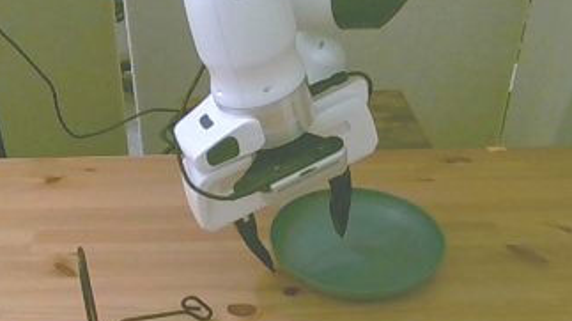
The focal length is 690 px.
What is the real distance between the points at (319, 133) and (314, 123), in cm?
1.7
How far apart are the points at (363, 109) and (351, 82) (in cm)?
2.8
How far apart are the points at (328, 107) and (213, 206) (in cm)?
14.4
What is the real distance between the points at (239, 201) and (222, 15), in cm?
19.6
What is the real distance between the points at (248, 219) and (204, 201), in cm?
6.6
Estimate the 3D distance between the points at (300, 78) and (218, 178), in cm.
12.1
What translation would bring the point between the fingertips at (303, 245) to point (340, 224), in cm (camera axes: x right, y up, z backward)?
3.9, 2.4, 1.3
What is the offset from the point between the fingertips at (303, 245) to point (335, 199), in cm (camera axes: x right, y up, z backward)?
2.9, 5.1, 3.6
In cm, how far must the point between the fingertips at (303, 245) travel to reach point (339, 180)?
9.1
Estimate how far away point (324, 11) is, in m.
0.604
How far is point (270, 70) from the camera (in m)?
0.581
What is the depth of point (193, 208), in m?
0.660
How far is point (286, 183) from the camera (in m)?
0.683
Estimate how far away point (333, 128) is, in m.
0.671
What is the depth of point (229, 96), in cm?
60.0
